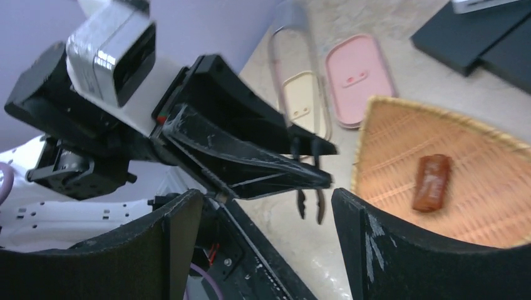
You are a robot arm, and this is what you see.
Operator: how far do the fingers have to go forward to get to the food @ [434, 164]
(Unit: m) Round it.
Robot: 0.14
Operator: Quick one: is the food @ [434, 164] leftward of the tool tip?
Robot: No
